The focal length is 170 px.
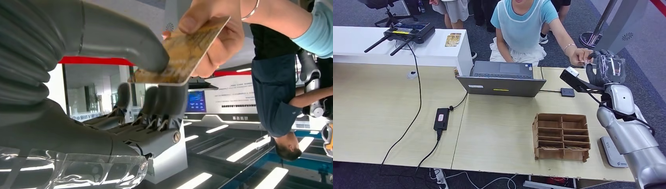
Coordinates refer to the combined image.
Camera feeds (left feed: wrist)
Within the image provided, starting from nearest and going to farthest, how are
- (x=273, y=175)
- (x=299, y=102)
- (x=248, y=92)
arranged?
(x=299, y=102)
(x=273, y=175)
(x=248, y=92)

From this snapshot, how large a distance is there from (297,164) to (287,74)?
107.67 inches

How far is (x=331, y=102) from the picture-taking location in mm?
1319

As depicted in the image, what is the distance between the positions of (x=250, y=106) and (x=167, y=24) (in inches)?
222.09

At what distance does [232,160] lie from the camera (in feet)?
11.350

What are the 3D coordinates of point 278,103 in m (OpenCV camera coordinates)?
(0.900, 0.068, 1.372)

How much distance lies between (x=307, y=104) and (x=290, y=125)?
0.199 metres

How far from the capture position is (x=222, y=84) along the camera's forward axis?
6.968 m

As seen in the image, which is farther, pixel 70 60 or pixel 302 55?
pixel 302 55

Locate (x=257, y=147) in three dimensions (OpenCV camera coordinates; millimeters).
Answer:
(2038, 1188, 3809)

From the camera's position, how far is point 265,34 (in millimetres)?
1391

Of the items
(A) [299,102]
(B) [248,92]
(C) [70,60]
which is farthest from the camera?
(B) [248,92]

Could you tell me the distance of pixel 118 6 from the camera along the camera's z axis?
1.821 m

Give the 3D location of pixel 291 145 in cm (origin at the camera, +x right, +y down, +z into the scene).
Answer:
(108.2, 44.3, 147.3)

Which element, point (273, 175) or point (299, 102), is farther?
point (273, 175)

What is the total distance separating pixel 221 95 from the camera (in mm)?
7042

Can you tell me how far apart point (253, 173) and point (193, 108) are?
5.108 m

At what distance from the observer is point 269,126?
4.739ft

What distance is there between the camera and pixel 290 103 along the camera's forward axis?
4.271 ft

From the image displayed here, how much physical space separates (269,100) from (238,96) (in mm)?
5353

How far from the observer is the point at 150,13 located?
80.21 inches

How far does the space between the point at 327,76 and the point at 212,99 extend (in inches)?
239.38
